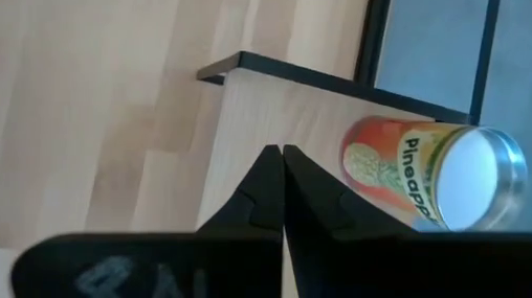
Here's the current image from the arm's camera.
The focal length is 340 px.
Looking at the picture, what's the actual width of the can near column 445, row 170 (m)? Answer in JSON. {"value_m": 0.062}
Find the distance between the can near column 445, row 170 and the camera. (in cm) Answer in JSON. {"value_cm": 19.3}
